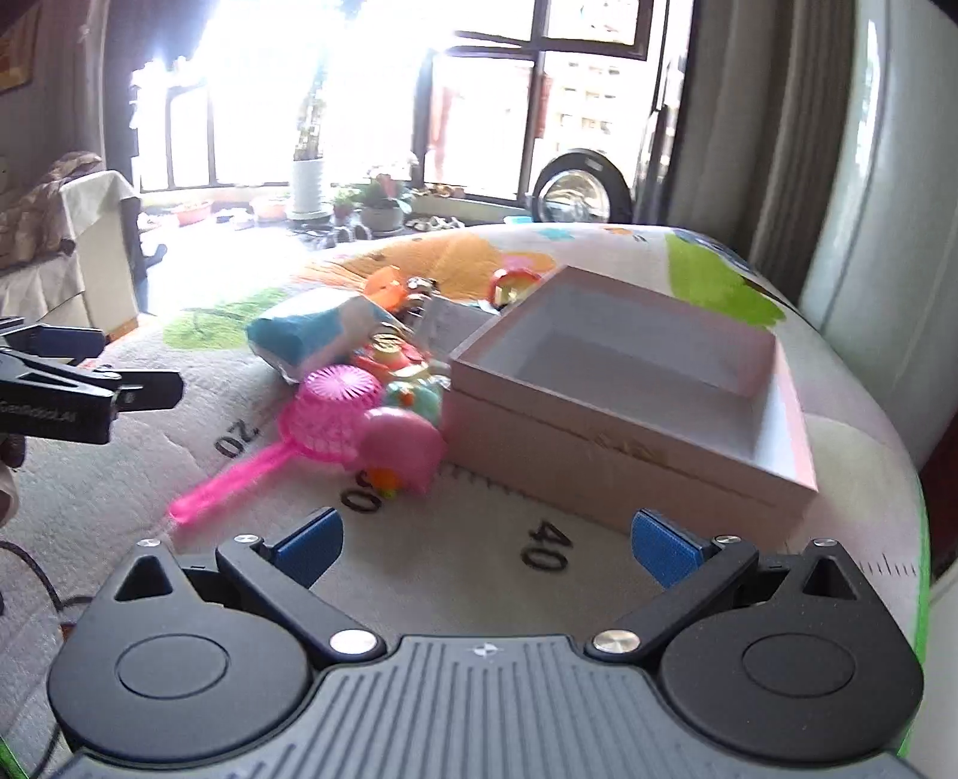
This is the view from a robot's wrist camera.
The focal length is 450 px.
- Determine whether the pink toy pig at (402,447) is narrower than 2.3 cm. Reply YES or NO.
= NO.
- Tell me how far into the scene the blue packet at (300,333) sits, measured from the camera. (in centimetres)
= 28.1
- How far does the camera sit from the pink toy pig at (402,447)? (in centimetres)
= 22.4
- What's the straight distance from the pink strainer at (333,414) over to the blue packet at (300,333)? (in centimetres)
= 7.5
